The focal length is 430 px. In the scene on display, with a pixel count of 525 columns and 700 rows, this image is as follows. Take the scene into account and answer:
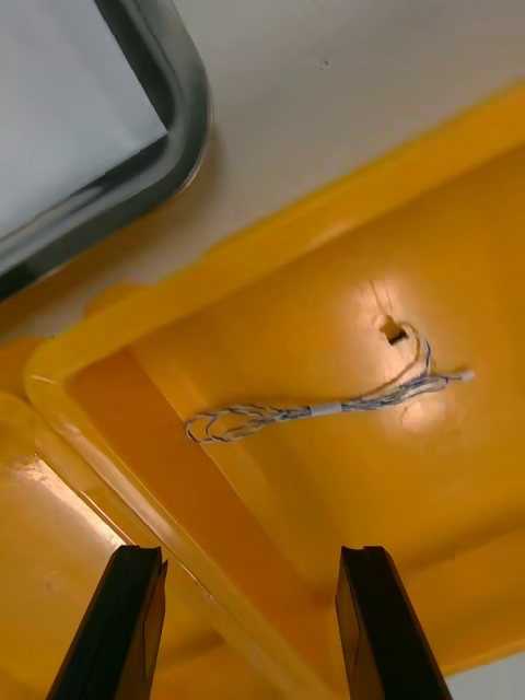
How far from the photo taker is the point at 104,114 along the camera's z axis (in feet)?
0.60

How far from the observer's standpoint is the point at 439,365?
258mm

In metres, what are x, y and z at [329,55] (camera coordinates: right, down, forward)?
(0.033, -0.126, 0.183)

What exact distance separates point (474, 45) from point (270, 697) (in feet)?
1.38

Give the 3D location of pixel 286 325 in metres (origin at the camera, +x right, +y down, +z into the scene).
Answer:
(0.018, -0.013, 0.238)

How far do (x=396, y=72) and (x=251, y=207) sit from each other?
8.6 cm

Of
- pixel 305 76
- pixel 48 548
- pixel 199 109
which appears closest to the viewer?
pixel 199 109

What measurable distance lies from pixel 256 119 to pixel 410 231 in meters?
0.09

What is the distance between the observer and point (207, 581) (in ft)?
0.76

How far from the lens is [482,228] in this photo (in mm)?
222

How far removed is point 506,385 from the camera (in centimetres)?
26.8

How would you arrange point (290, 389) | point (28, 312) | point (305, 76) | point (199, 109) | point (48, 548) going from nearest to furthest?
point (199, 109)
point (305, 76)
point (28, 312)
point (290, 389)
point (48, 548)

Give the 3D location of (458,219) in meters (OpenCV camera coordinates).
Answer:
(0.105, -0.067, 0.219)

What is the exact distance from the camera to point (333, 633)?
0.34 m

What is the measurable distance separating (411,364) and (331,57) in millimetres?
164

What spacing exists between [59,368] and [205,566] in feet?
0.43

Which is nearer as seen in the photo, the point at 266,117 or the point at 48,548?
the point at 266,117

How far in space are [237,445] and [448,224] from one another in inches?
6.89

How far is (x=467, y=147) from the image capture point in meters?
0.14

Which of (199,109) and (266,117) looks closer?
(199,109)

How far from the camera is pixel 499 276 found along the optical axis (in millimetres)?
234

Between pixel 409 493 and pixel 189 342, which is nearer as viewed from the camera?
pixel 189 342

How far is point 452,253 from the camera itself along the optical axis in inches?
8.92
